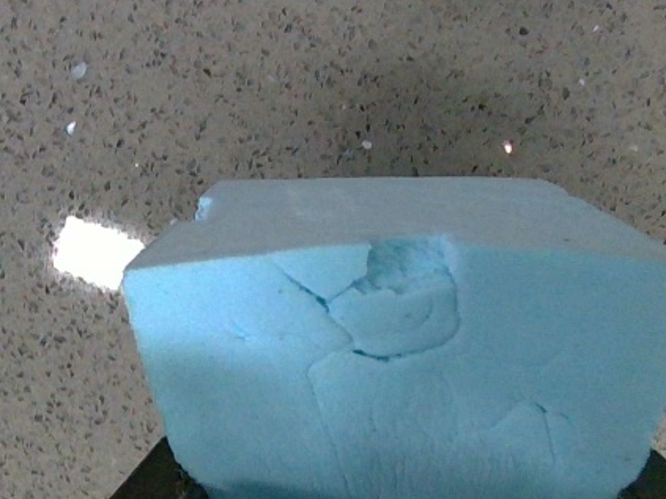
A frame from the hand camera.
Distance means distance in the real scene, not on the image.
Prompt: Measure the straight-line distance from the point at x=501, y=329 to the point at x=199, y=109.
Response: 15.5 centimetres

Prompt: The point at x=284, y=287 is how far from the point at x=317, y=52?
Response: 15.0 centimetres

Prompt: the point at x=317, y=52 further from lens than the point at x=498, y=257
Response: yes

